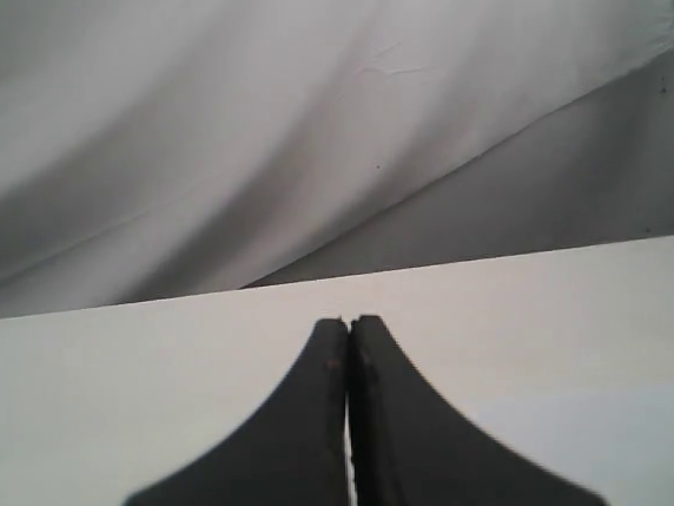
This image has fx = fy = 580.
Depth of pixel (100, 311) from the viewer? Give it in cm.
~70.0 cm
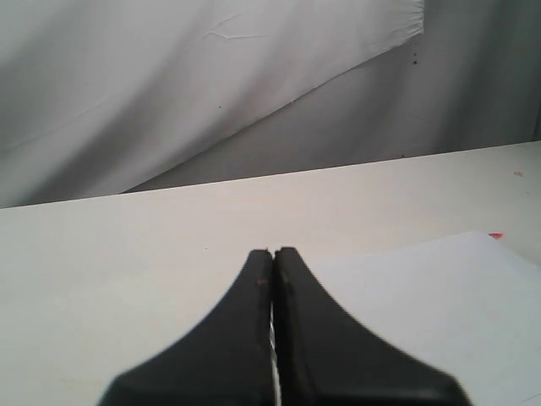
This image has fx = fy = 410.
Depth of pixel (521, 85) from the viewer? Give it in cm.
~126.8 cm
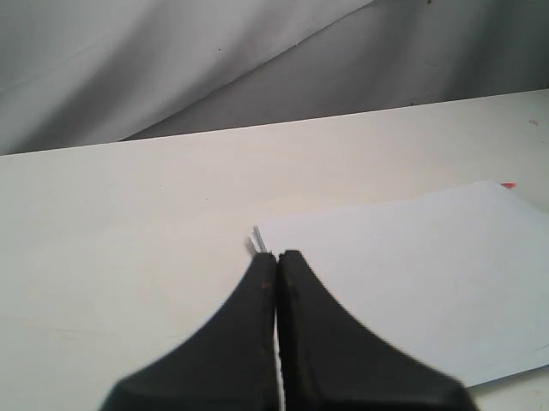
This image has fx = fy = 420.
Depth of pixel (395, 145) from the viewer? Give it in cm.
~65.0 cm
